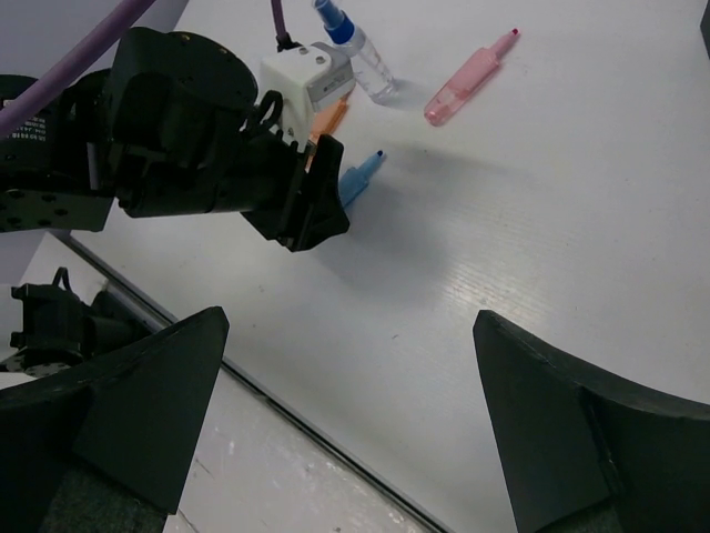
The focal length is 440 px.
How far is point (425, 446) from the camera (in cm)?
35.5
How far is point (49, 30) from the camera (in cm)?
58.9
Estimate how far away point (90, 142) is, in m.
0.248
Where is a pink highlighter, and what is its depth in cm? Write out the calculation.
Location: (484, 61)
Opposite edges: (428, 121), (516, 28)
Size in the image = √((516 - 428)² + (121 - 28)²) = 128 px
Physical size ≈ 11.6 cm
Distance from the camera = focal length · physical size / size in the image = 440 · 11.6 / 128 = 39.9 cm
